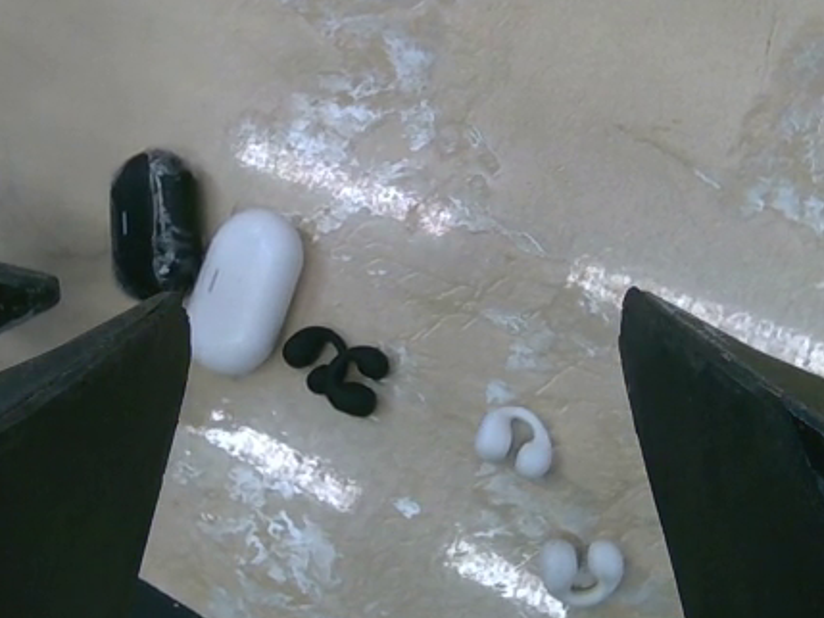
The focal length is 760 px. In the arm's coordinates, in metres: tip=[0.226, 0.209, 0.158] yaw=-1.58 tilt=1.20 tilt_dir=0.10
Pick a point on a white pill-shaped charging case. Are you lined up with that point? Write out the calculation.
White pill-shaped charging case: at (237, 306)
Going straight down, the gripper lands at: (509, 379)
Error right in the picture ≈ -0.100 m
Error up in the picture ≈ 0.027 m
Picture right, in the arm's axes = (cos(yaw), sin(yaw)) = (cos(-1.58), sin(-1.58)) = (-0.009, -1.000)
Picture up, in the arm's axes = (-sin(yaw), cos(yaw)) = (1.000, -0.009)
Move = error right × picture right + error up × picture up = -0.100 × (-0.009, -1.000) + 0.027 × (1.000, -0.009) = (0.028, 0.100) m
New position = tip + move = (0.226, 0.209) + (0.028, 0.100) = (0.254, 0.309) m
Distance to move = √(0.028² + 0.100²) = 0.104 m
Lined up (within 0.02 m)? 0.104 ≥ 0.02, so no
